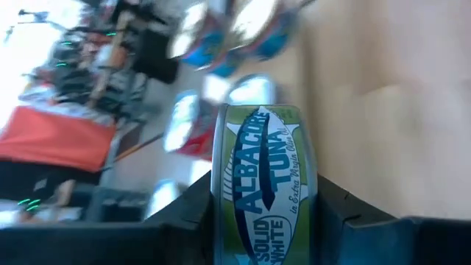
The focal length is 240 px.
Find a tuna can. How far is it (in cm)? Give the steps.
Location: (190, 131)
Edge pixels: (186, 155), (198, 96)
Size in pixels = sqrt((198 - 186)^2 + (155 - 96)^2) = 60 px
True size ≈ 7.4 cm
Depth = focal length * true size / size in pixels = 240 * 7.4 / 60 = 29.6 cm
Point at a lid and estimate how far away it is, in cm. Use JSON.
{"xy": [192, 22], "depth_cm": 33.8}
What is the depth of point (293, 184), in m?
0.075
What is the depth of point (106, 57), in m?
3.227
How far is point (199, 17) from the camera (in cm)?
32.4
